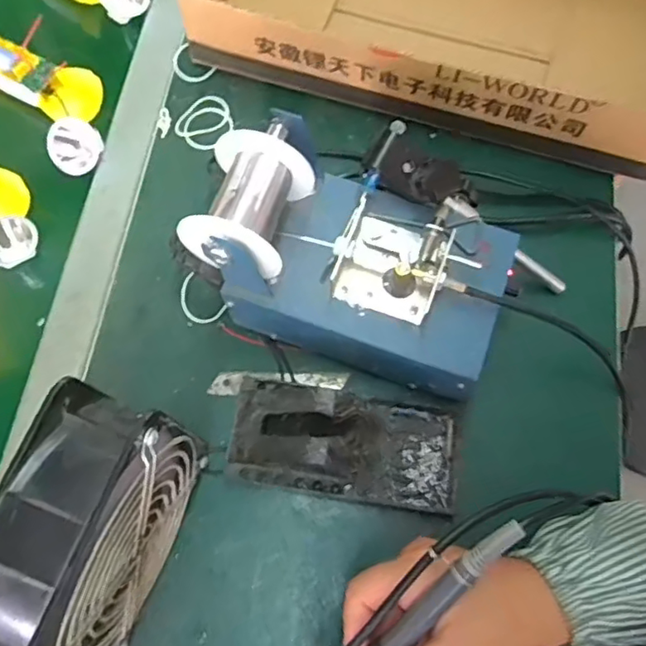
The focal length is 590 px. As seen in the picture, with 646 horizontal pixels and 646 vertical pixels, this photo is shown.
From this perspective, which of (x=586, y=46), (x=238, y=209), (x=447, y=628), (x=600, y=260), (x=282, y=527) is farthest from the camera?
(x=586, y=46)

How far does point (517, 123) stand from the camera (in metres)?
0.477

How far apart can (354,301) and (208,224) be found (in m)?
0.108

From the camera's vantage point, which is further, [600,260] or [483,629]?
[600,260]

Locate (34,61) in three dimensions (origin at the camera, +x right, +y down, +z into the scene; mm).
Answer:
(-261, -236, 535)

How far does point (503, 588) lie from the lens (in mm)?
307

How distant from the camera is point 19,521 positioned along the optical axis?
0.270m

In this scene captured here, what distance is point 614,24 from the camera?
54.1 centimetres

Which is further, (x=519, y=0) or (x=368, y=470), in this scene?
(x=519, y=0)

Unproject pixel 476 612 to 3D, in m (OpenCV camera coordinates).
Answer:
(0.078, 0.147, 0.301)

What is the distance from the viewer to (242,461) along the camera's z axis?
1.306ft

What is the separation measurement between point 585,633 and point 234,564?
0.218 meters

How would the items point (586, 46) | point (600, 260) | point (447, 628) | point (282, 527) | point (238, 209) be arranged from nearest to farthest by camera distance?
1. point (447, 628)
2. point (238, 209)
3. point (282, 527)
4. point (600, 260)
5. point (586, 46)

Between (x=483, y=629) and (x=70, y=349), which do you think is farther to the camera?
(x=70, y=349)

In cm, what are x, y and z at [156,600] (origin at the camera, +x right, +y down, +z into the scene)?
(-11.0, 18.5, 39.3)

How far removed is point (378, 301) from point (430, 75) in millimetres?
195

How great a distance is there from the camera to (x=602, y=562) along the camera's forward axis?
1.018 ft

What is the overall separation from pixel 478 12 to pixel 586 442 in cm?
41.0

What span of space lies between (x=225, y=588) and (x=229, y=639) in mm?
31

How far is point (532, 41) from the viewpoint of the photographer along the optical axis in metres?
0.543

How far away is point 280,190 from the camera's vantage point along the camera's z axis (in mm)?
369

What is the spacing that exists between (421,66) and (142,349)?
30.4 cm

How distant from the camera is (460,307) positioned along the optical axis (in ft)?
1.266
